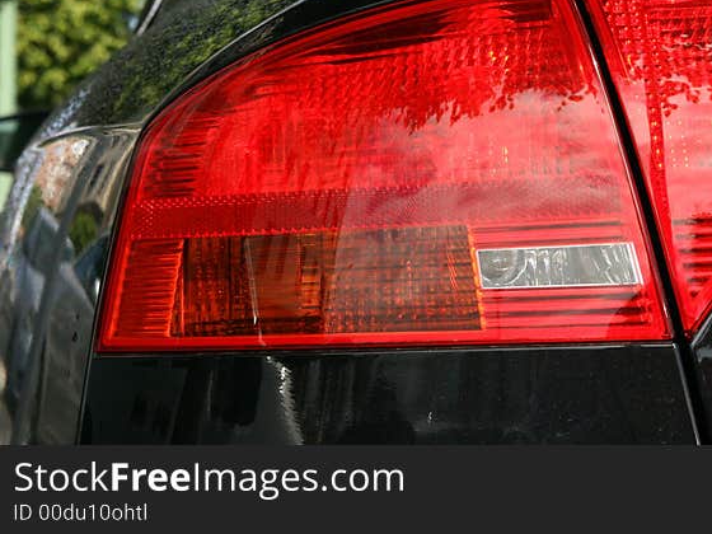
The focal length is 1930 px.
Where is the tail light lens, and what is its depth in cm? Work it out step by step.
Location: (389, 192)
Edges: (118, 234), (622, 154)
Size in pixels = sqrt((622 - 118)**2 + (234 - 154)**2) = 510 px
Physical size ~ 27.0 cm
Depth = focal length * physical size / size in pixels = 1930 * 27.0 / 510 = 102.2 cm
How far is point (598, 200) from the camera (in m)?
1.004
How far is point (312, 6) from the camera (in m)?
1.047
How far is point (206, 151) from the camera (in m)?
1.050
